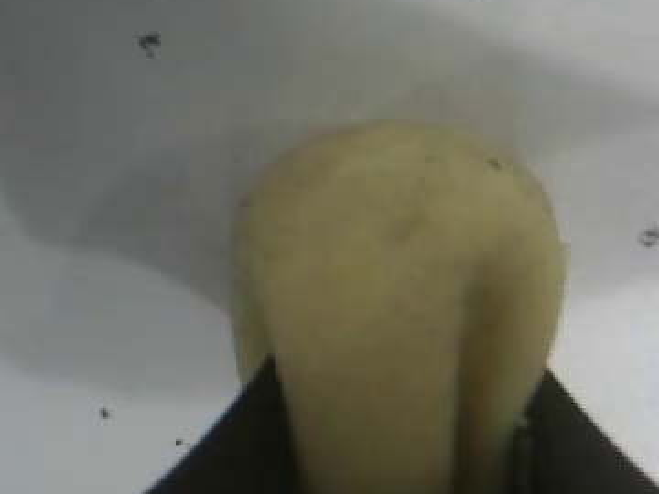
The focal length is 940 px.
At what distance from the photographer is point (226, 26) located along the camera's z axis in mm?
130

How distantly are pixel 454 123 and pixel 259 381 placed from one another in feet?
0.159

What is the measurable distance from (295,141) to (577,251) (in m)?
0.044

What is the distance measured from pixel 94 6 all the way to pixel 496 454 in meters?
0.081

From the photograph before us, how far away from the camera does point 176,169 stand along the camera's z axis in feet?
0.449

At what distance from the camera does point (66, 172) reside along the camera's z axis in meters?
0.139

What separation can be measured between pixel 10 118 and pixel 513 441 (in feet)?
0.279

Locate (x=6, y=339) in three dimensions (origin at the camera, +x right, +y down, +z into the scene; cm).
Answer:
(-4.8, 1.3, 14.7)

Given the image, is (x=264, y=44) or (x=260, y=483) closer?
(x=260, y=483)

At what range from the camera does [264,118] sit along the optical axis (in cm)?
13.3

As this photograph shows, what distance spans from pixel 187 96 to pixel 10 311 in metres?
0.042

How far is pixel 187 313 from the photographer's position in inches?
5.63

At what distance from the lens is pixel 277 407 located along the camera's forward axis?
0.324 ft

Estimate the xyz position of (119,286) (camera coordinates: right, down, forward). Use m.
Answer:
(-0.031, 0.006, 0.143)

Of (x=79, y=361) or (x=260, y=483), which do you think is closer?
(x=260, y=483)

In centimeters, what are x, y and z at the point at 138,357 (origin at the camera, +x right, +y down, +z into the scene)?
(-2.8, 1.6, 14.6)

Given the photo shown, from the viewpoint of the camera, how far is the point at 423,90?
0.427 feet

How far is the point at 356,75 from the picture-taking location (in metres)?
0.131

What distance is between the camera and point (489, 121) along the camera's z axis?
0.429 ft
